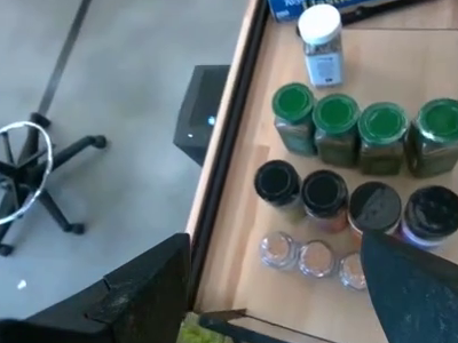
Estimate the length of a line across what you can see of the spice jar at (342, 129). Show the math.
True size ≈ 4.0 cm
Edge pixels: (316, 129), (357, 130)
Apparent size = √((357 − 316)² + (130 − 129)²) = 41 px
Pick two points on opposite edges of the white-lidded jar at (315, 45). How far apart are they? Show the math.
True size ≈ 4.0 cm
Edge pixels: (303, 46), (340, 44)
Apparent size = √((340 − 303)² + (46 − 44)²) = 37 px
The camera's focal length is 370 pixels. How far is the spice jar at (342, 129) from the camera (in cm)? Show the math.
Distance = focal length × true size ÷ apparent size = 370 × 4.0 ÷ 41 = 36.1 cm
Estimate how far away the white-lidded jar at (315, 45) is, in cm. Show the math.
Distance = focal length × true size ÷ apparent size = 370 × 4.0 ÷ 37 = 40.0 cm
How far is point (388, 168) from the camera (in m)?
0.403
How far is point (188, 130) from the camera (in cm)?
95.0
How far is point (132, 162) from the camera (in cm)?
160.9
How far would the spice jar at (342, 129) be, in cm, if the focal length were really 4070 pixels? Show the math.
Distance = focal length × true size ÷ apparent size = 4070 × 4.0 ÷ 41 = 397.1 cm
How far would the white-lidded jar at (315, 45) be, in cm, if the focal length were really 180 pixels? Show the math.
Distance = focal length × true size ÷ apparent size = 180 × 4.0 ÷ 37 = 19.5 cm
